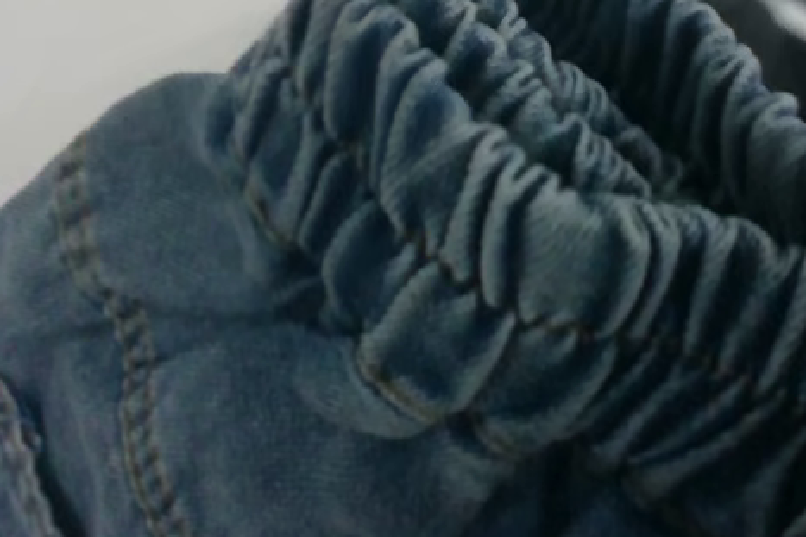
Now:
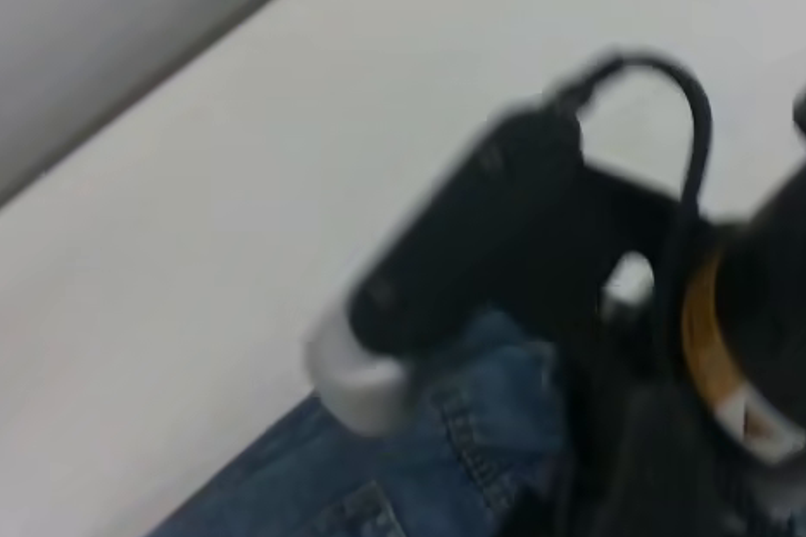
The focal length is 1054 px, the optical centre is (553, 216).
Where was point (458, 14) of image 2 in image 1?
out of view
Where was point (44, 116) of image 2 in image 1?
out of view
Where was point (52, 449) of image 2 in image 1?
[76, 101]
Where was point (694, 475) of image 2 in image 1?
on the gripper
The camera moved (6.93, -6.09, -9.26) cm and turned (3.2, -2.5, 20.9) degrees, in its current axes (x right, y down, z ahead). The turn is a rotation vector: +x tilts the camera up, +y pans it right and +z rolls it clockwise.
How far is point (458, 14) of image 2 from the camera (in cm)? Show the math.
Same point in image 1: out of view, so can't triangulate
Estimated depth ~ 61.8 cm
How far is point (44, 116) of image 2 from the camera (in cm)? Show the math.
Same point in image 1: out of view, so can't triangulate
Estimated depth ~ 59.3 cm
